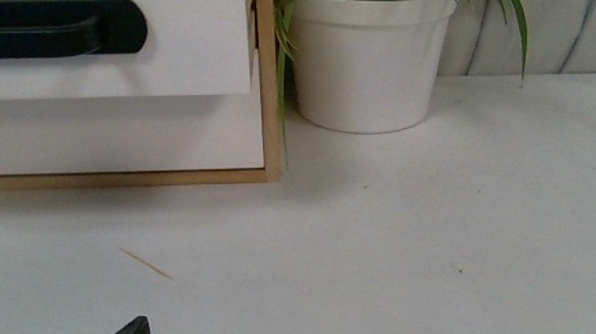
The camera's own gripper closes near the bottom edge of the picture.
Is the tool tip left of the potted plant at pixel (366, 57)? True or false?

true

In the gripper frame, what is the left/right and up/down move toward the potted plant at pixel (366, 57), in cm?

It's 3.1 cm right and 5.9 cm down.

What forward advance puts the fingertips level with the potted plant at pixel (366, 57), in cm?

About 41.6 cm along the axis.

